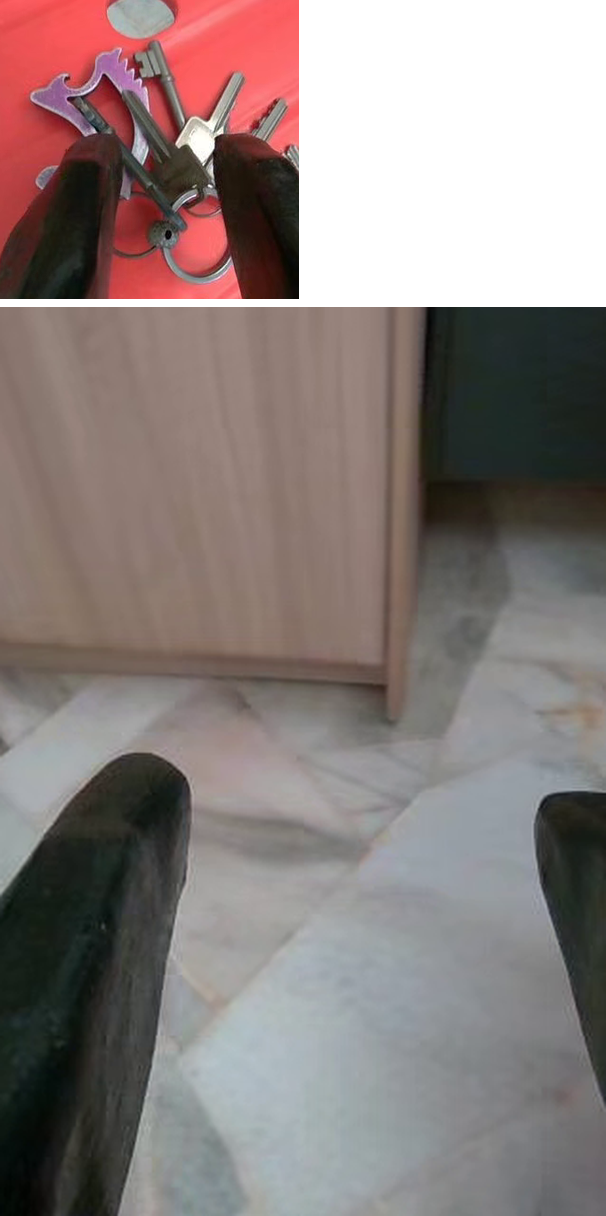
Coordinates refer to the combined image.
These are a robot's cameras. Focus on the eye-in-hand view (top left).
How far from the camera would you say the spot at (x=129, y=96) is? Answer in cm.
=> Its depth is about 13.8 cm.
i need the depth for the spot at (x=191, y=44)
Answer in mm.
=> I'd say 155 mm.
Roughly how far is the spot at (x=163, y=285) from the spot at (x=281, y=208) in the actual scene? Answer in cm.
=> About 8.1 cm.
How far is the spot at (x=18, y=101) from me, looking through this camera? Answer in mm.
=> I'd estimate 138 mm.
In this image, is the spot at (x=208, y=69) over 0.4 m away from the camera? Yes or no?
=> No
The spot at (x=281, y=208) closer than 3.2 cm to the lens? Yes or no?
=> No
